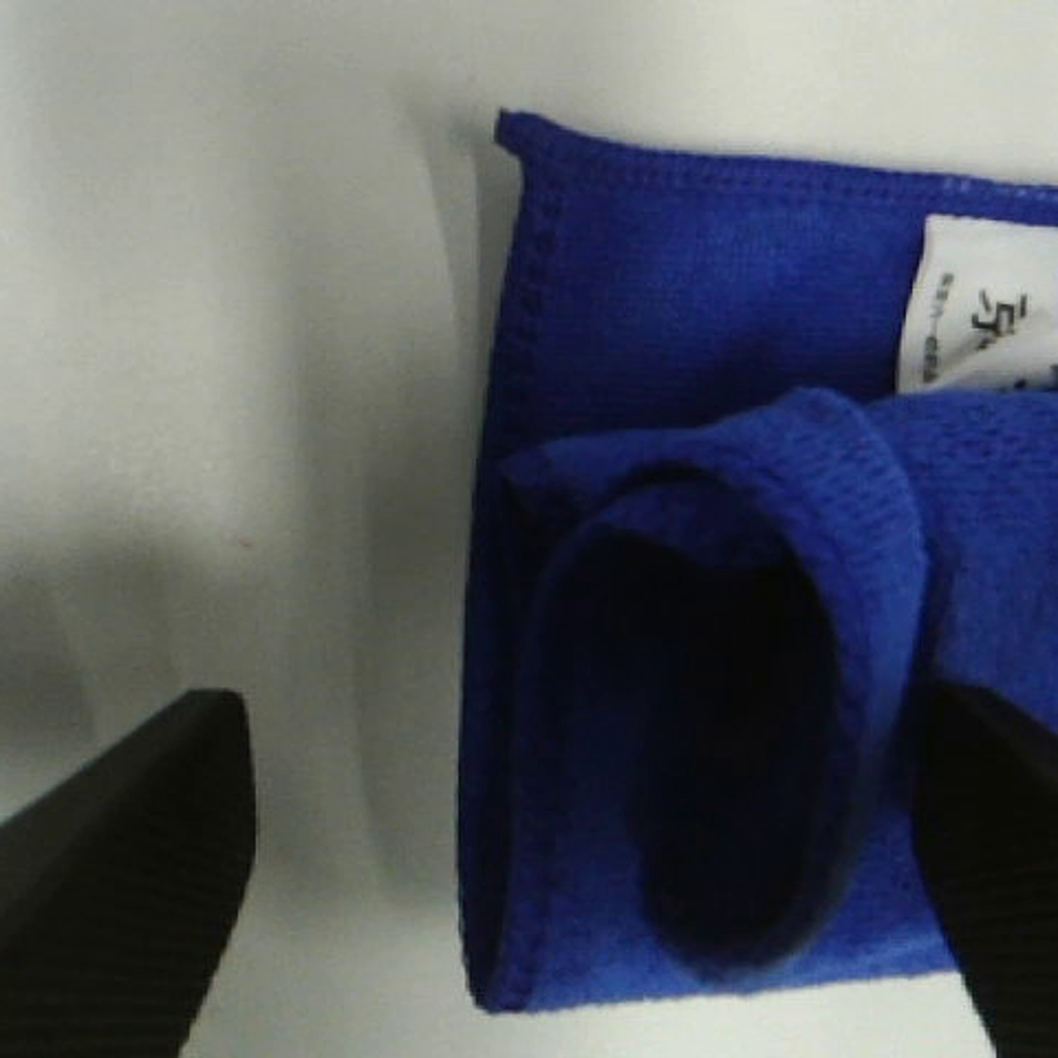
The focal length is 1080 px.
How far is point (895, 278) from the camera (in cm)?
14.6
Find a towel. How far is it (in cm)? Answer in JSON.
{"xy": [627, 651], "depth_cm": 11.5}
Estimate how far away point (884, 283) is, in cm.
14.6
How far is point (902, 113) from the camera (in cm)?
14.7
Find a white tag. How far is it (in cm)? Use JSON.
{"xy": [990, 303], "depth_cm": 15.1}
